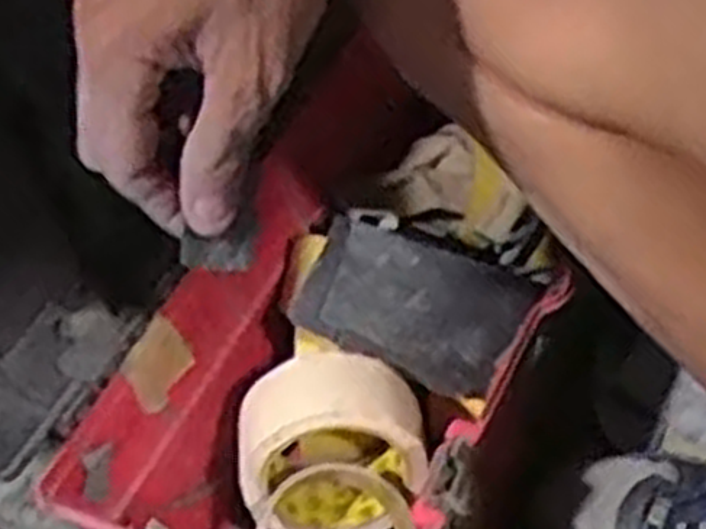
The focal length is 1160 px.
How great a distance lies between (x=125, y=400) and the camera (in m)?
0.606

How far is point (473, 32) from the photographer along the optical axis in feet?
1.410

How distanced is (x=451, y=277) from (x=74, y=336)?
210mm

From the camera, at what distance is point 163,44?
386 mm

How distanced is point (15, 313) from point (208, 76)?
217mm

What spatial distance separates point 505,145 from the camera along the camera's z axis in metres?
0.481

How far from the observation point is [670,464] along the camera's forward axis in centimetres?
65.0

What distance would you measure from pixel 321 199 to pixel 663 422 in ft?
0.846

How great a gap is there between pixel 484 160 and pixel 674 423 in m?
0.205

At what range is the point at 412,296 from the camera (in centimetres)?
65.1

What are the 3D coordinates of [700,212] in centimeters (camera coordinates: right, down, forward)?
(14.6, -2.2, 47.6)

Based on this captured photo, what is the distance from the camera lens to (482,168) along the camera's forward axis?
74.0cm

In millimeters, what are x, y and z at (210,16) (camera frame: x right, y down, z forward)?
(-43, -76, 381)

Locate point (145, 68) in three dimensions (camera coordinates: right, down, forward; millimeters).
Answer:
(-65, -62, 393)

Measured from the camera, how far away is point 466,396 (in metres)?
0.652

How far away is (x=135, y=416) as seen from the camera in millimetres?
620

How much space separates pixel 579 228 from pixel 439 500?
14.9cm
